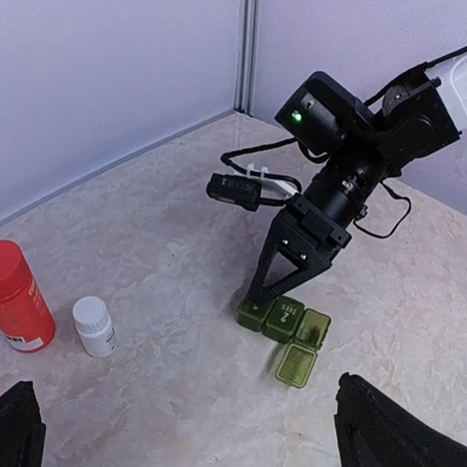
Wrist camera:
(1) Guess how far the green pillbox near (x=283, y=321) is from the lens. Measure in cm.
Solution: 31.4 centimetres.
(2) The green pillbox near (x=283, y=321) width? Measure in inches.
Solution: 1.1 inches.
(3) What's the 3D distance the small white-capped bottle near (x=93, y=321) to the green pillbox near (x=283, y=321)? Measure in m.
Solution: 0.173 metres.
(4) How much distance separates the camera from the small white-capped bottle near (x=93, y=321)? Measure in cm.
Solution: 27.8 centimetres.
